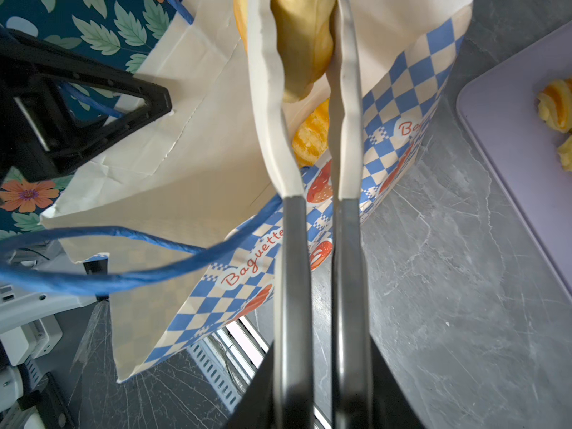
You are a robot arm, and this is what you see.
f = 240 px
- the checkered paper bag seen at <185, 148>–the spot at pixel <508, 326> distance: 43.8 cm
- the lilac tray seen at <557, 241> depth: 26.5 cm
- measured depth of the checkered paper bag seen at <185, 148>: 22.9 cm
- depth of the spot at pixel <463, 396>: 30.6 cm
